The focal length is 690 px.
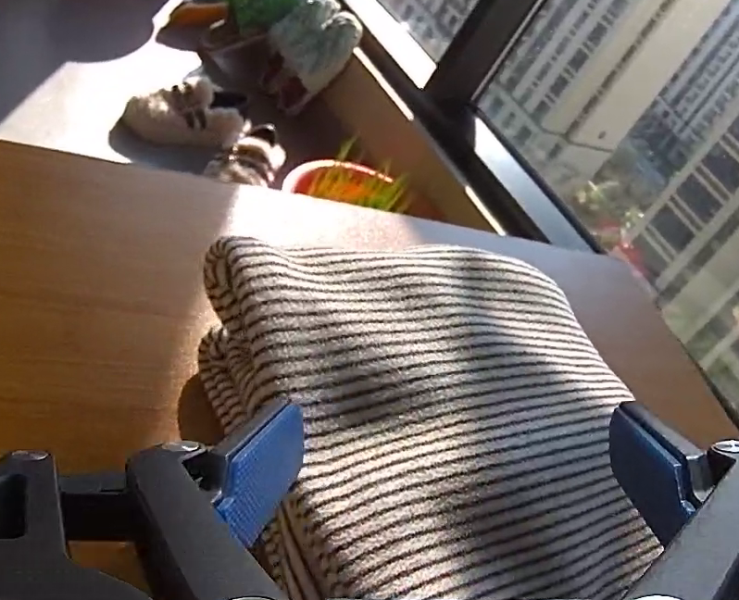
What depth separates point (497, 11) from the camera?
3.833 ft

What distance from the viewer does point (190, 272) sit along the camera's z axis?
0.874ft

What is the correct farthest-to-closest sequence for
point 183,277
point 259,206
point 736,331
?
point 736,331 > point 259,206 > point 183,277

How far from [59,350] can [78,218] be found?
6.5 cm

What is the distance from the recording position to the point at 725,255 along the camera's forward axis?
0.969 metres

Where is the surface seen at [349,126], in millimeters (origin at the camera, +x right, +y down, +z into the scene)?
(-43, -347, 1353)

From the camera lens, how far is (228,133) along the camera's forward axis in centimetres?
117.3

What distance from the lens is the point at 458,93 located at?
1.278 meters

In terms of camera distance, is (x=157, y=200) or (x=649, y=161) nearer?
(x=157, y=200)

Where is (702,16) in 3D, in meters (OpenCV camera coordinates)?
(0.532, -0.457, 0.950)

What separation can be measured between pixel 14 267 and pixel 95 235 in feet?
0.126

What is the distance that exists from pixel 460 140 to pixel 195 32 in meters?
0.736

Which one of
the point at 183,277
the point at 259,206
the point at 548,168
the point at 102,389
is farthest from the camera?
the point at 548,168

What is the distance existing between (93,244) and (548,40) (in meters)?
1.120

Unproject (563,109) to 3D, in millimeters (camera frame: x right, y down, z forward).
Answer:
(347, -342, 1173)

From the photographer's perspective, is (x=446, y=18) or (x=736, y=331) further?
(x=446, y=18)

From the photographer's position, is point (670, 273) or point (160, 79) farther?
point (160, 79)

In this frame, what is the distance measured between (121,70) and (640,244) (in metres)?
1.046

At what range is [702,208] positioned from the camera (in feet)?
3.253

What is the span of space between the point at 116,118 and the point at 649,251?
3.172 ft

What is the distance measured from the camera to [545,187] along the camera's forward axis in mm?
1176

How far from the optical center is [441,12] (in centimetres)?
136.1

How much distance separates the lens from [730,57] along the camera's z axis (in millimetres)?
925
